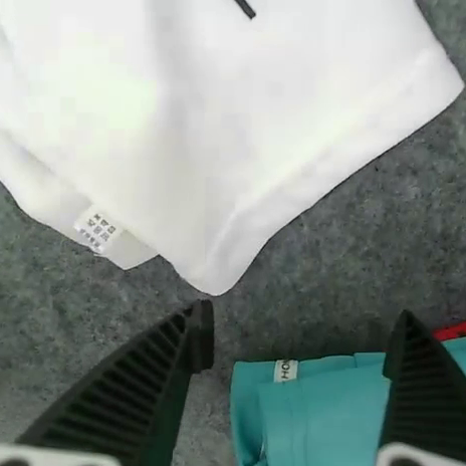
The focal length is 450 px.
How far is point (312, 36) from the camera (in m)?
0.164
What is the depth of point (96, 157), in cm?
17.4
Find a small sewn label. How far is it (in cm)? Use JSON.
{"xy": [97, 228], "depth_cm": 18.2}
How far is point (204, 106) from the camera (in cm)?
17.3
